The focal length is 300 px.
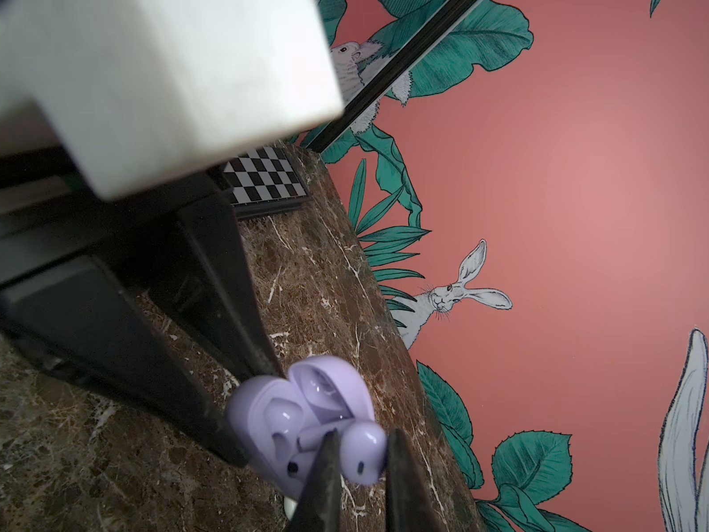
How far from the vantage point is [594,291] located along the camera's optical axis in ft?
2.05

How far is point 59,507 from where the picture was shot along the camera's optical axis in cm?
24.5

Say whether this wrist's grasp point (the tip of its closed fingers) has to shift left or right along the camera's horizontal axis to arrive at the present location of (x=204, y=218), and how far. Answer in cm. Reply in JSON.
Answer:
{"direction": "left", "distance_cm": 5.4}

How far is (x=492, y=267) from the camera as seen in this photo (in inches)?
28.30

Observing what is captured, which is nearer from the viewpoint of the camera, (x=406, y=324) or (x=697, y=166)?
(x=697, y=166)

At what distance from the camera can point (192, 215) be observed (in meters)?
0.10

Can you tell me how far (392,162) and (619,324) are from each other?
62.1cm

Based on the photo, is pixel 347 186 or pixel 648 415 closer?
pixel 648 415

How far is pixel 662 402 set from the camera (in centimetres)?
58.4

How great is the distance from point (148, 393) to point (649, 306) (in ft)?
2.69

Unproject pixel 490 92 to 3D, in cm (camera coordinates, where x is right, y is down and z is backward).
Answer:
(31.4, -37.2, -69.0)

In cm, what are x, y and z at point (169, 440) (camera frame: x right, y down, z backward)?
(-20.0, 17.5, -32.0)

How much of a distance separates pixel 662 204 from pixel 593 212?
0.10m

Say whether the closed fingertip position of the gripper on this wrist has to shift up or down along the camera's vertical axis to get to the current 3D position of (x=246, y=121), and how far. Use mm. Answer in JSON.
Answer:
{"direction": "up", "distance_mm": 70}

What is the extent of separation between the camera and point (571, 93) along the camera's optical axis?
24.33 inches

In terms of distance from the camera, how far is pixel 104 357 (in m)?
0.08

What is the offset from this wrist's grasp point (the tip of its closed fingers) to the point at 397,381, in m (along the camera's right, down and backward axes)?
(0.100, 0.202, -0.604)

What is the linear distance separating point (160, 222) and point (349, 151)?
833 mm

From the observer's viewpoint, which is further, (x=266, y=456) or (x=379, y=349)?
(x=379, y=349)

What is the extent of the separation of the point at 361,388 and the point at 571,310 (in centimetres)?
72.2

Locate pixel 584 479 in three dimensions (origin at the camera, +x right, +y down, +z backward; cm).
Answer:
(52.7, 45.6, -66.0)

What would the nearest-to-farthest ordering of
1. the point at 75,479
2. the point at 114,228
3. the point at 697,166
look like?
the point at 114,228
the point at 75,479
the point at 697,166

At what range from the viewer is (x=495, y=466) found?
75.3cm

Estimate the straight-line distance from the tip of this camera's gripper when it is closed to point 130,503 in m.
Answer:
0.32

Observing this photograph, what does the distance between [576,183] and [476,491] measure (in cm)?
75.7

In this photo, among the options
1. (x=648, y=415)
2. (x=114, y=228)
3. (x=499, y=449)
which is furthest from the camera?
(x=499, y=449)

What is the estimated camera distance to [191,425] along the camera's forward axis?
0.09 metres
